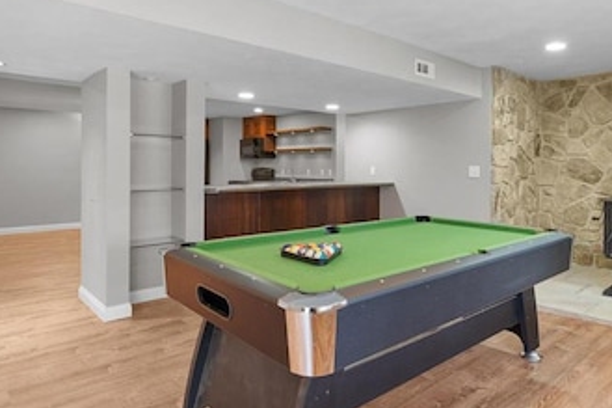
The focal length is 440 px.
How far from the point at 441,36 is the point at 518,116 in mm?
2002

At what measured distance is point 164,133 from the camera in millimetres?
4197

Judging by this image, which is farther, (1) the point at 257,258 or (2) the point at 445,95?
(2) the point at 445,95

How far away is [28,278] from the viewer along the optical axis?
201 inches

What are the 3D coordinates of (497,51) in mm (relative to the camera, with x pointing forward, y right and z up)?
(3806, 1800, 1430)

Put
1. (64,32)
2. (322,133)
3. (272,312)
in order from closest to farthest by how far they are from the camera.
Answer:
(272,312) → (64,32) → (322,133)

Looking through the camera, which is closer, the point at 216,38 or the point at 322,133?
the point at 216,38

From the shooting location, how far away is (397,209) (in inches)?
232

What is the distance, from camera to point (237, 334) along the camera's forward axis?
1.71 meters

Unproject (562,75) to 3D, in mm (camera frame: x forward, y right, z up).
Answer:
(4781, 3049, 1527)

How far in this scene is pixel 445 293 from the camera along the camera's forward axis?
180 centimetres

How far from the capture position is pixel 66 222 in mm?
8604

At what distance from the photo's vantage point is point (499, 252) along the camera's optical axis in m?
2.17

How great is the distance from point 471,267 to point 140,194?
3181 millimetres

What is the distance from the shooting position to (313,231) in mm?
2870

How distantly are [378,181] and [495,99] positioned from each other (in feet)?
6.60

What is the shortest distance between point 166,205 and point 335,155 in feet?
10.6

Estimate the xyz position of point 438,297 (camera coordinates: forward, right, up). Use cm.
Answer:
(177, 55, -36)

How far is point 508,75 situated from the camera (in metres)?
4.66

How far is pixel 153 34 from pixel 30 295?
309 cm

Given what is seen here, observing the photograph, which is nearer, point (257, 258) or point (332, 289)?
point (332, 289)

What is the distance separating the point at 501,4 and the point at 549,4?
0.32 metres

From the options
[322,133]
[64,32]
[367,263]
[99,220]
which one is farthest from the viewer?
[322,133]
